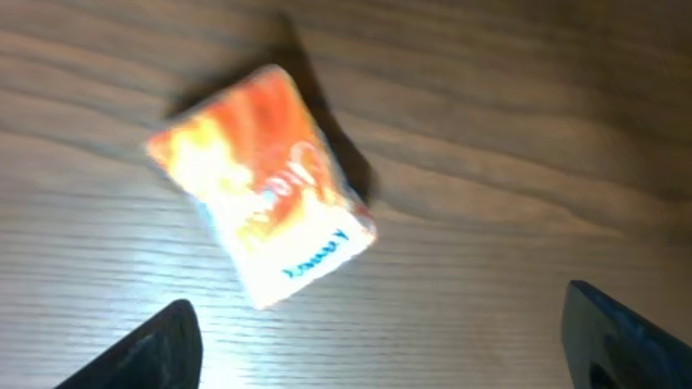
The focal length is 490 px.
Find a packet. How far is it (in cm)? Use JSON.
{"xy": [245, 155], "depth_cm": 15.4}
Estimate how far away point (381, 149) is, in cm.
19.9
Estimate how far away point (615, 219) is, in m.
0.225
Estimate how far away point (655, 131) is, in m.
0.222
